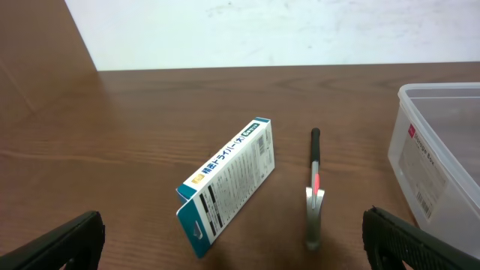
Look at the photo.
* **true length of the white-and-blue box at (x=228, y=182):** 14.6 centimeters
